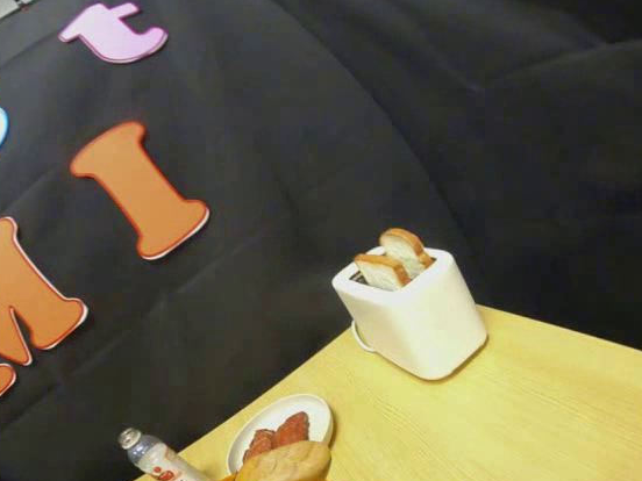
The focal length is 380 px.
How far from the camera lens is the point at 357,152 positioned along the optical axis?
0.842m

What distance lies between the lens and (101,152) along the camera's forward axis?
2.133ft

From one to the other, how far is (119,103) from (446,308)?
0.750 metres

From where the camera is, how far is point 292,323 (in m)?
0.796

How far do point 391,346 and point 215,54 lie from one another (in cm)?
77.4

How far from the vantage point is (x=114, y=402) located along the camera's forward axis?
2.119 feet

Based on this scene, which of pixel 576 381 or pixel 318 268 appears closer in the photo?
pixel 576 381

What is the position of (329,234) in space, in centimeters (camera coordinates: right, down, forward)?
(2.0, -1.6, 82.0)

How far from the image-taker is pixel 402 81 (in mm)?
737

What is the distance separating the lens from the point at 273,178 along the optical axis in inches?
30.61

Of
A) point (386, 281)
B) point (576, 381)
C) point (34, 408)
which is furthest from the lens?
point (34, 408)

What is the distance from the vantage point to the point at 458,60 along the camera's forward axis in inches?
24.12

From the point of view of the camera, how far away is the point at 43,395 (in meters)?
0.581

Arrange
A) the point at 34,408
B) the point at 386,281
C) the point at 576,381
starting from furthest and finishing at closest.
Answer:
the point at 34,408, the point at 386,281, the point at 576,381

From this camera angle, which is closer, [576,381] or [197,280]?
[576,381]

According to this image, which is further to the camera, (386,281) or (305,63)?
(305,63)

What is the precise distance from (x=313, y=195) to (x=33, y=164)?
1.998 feet

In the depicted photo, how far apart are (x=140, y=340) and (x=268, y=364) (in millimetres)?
290

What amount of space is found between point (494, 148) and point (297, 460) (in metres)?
0.755

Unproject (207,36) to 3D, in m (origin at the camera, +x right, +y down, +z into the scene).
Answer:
(-0.230, -0.559, 0.722)

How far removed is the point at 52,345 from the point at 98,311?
0.139 meters

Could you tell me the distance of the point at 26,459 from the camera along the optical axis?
0.539 metres

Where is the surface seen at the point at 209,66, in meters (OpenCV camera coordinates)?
(-0.223, -0.455, 0.727)
